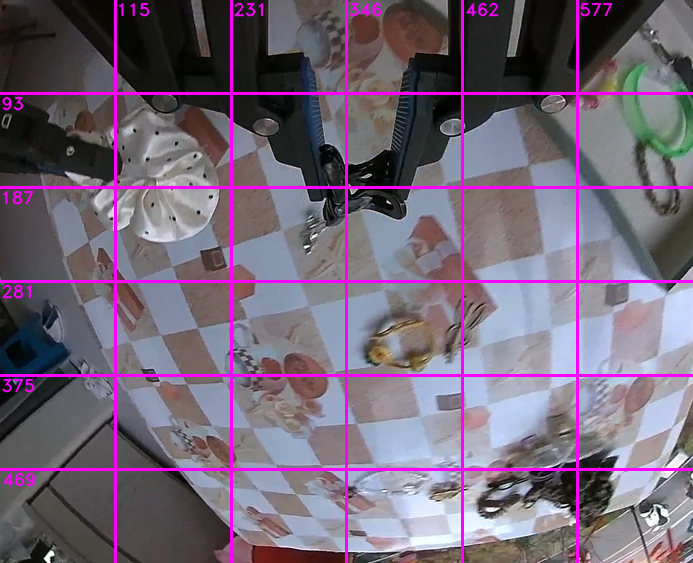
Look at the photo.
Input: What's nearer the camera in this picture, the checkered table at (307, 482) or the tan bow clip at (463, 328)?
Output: The tan bow clip.
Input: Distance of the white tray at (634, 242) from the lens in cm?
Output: Approximately 17.4 cm.
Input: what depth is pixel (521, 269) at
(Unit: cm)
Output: Approximately 22.7 cm.
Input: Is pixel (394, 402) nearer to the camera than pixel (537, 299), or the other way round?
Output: Pixel (537, 299).
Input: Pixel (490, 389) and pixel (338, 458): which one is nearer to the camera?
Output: Pixel (490, 389).
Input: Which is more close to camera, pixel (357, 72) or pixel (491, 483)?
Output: Pixel (357, 72).
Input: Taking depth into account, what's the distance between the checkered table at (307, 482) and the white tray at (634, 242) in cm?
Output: Approximately 43.3 cm.
